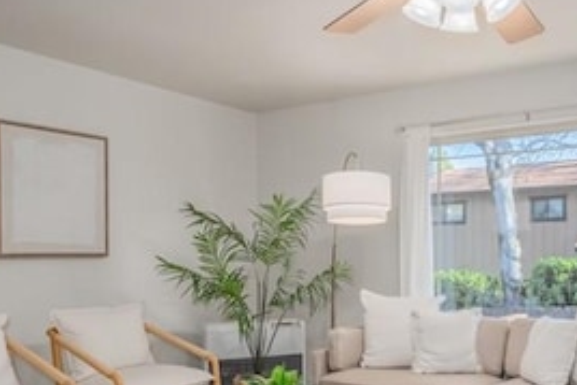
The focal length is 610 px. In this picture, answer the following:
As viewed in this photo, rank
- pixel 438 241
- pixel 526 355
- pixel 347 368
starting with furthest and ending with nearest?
pixel 438 241 > pixel 347 368 > pixel 526 355

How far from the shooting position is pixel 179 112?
5118mm

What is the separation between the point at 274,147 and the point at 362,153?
3.12ft

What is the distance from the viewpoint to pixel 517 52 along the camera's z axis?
3683mm

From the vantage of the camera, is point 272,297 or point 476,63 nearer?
point 476,63

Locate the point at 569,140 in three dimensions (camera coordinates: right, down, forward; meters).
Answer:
(1.88, -0.35, 3.85)

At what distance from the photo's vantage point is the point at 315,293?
494cm

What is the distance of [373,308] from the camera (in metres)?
3.87

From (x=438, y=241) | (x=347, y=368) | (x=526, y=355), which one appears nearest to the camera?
(x=526, y=355)

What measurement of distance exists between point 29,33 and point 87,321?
5.42ft

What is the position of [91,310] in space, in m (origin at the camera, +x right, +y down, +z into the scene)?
(-1.08, 0.70, 3.76)

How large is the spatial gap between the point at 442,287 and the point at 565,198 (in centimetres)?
112

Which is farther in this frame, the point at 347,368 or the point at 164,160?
the point at 164,160

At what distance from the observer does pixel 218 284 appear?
4.44 m

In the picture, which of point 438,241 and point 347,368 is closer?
point 347,368

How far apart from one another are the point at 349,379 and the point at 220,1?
216 cm

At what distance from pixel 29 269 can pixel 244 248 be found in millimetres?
1466

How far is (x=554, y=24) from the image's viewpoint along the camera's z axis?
320 cm

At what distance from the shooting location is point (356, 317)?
479 centimetres

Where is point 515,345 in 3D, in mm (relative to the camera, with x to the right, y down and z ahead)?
(1320, 890, 3307)

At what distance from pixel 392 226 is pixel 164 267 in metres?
1.71

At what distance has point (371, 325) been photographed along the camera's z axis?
3.81 m

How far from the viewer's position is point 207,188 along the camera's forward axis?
524 cm
